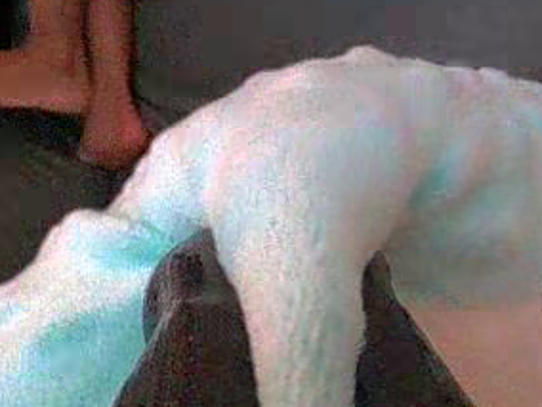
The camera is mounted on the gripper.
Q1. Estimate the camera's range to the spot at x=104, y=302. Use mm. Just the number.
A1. 105

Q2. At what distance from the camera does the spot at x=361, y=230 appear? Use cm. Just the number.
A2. 7.9

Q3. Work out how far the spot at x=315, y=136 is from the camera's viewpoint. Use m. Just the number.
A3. 0.086

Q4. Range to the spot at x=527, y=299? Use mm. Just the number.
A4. 141

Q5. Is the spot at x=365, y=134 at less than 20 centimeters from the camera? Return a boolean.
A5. True

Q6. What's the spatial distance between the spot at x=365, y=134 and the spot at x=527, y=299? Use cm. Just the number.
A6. 6.7

